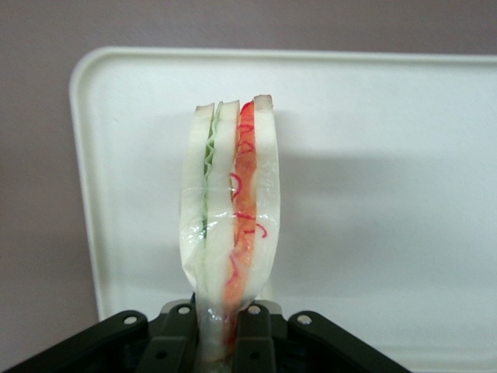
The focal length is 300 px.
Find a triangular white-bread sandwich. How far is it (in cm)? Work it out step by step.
Pixel: (230, 196)
Endpoints: (226, 353), (232, 102)
Size in the image = √((232 − 226)² + (353 − 102)²) = 251 px
True size ≈ 12.3 cm
Distance = focal length × true size ÷ size in the image = 300 × 12.3 ÷ 251 = 14.7 cm
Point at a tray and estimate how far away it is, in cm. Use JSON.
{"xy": [387, 136], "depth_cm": 22.7}
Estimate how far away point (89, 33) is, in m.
0.212
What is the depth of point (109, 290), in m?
0.262
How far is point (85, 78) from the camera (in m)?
0.216
